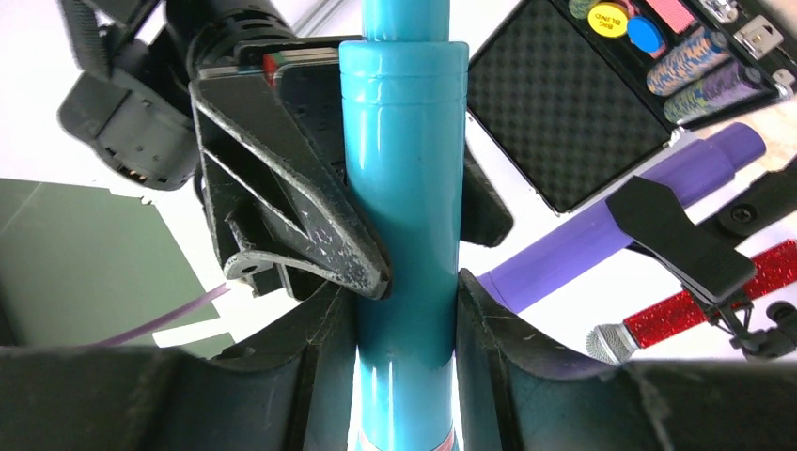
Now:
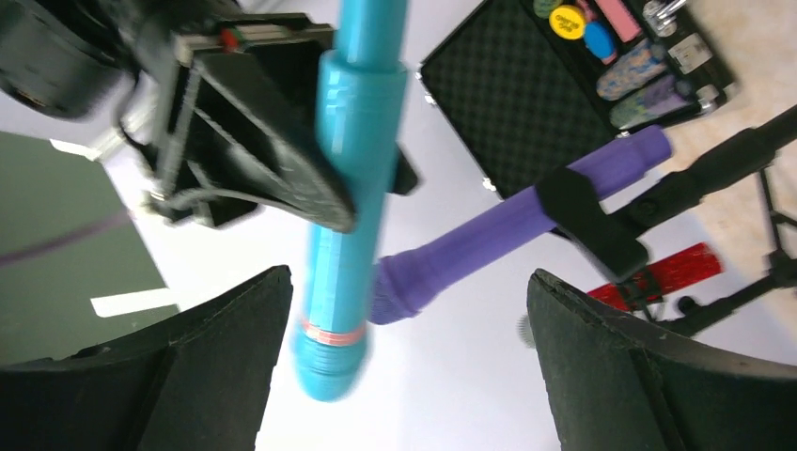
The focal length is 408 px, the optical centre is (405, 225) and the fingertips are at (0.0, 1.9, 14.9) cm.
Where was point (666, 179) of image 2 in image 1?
[762, 182]
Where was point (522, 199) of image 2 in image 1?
[592, 215]
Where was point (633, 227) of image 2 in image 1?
[728, 238]
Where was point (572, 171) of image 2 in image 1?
[648, 181]
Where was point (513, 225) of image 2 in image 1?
[586, 244]
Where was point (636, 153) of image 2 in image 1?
[722, 155]
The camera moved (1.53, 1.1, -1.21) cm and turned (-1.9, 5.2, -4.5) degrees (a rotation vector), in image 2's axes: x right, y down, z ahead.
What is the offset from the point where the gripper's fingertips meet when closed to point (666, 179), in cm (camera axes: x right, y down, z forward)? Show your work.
Same point in image 1: (762, 182)
Lens distortion: small
Corrected for the turn = (762, 182) rotated by (1.9, -5.2, 4.5) degrees = (705, 197)
Shift in x = 705 − 666 = 39 px
Pixels from centre = 705 − 405 = 300 px
Depth = (focal length × move right − pixels from centre × move ahead) ÷ shift = (408 × 1.53 − 300 × (-1.21)) ÷ 39 = (624.24 − (-363)) ÷ 39 = 987.24 ÷ 39 = 25.3 cm
Right of the camera ≈ 16.4 cm
Down from the camera ≈ -2.9 cm
From the fingertips = (right, down, depth) − fingertips = (16.4, -2.9, 25.3) − (0.0, 1.9, 14.9) = (16.4, -4.8, 10.4) cm
Would closing now pinch that exact spot? no
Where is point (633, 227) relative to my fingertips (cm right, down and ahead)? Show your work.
Same point in image 1: (728, 238)
Lens distortion: small
Corrected for the turn = (728, 238) rotated by (1.9, -5.2, 4.5) degrees = (670, 246)
Shift in x = 670 − 633 = 37 px
Pixels from centre = 670 − 405 = 265 px
Depth = (focal length × move right − pixels from centre × move ahead) ÷ shift = (408 × 1.53 − 265 × (-1.21)) ÷ 37 = (624.24 − (-320.65)) ÷ 37 = 944.89 ÷ 37 = 25.5 cm
Right of the camera ≈ 14.5 cm
Down from the camera ≈ 0.1 cm
From the fingertips = (right, down, depth) − fingertips = (14.5, 0.1, 25.5) − (0.0, 1.9, 14.9) = (14.5, -1.8, 10.6) cm
Would closing now pinch that exact spot? no
